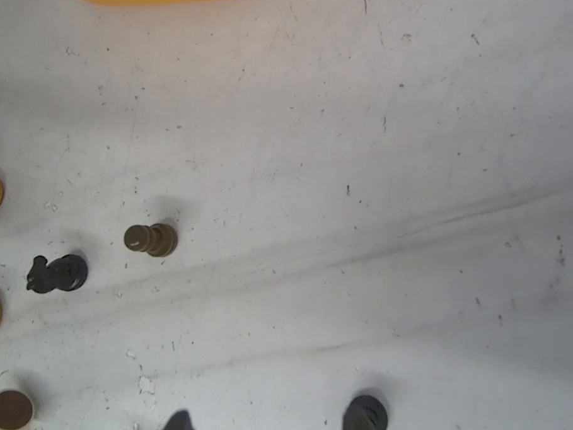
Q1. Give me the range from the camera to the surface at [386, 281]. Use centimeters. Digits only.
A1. 18.3

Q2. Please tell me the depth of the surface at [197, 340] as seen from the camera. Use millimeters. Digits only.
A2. 199

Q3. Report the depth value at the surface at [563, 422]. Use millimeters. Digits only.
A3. 163

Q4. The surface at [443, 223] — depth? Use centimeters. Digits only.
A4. 18.0

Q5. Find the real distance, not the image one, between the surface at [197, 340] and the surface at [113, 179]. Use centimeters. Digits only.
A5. 9.1

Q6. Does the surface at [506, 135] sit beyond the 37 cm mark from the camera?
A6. no

